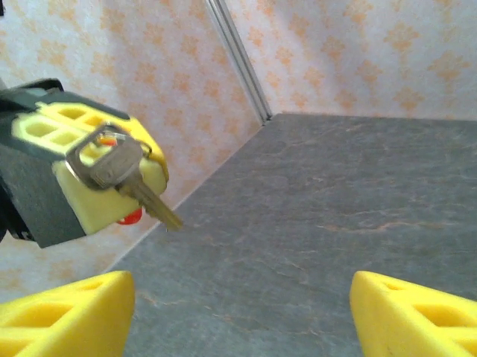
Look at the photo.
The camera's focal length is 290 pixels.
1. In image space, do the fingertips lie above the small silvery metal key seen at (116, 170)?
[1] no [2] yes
1
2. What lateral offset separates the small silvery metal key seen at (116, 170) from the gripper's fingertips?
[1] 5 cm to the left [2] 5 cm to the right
1
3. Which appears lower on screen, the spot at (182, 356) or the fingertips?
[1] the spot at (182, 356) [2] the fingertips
1
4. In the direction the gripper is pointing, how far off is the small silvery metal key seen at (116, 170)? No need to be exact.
4 cm.
